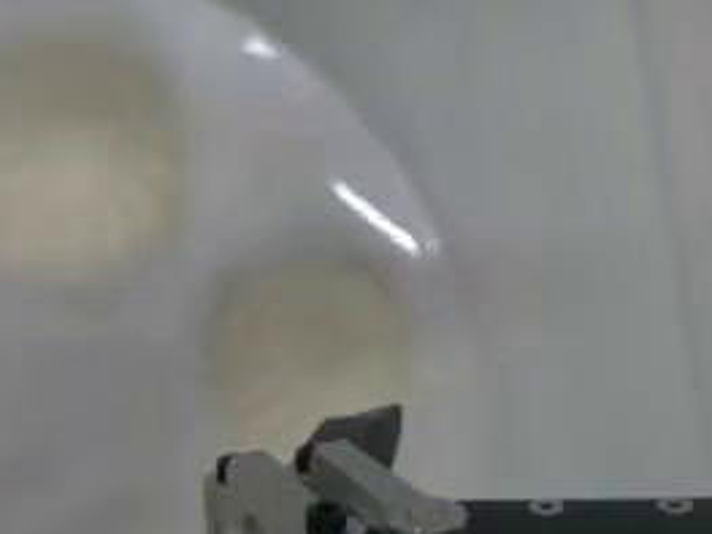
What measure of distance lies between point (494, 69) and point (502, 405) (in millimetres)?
163

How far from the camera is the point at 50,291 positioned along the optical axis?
0.34 metres

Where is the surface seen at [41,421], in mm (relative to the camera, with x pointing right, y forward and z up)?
(-101, 328, -50)

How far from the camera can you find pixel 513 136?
43.6 cm

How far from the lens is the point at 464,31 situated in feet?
1.41

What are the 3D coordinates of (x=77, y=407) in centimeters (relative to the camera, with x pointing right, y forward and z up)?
(-9.2, 33.4, -4.7)

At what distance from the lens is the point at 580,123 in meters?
0.44

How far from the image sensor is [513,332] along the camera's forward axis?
429 mm

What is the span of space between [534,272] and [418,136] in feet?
0.29

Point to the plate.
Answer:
(353, 210)

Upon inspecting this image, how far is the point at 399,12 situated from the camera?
16.53 inches

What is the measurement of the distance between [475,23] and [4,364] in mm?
250

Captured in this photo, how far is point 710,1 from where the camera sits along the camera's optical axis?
0.43 meters

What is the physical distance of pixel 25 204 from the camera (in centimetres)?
33.6

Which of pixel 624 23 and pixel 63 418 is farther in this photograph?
pixel 624 23

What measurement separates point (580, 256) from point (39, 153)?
24.6 centimetres
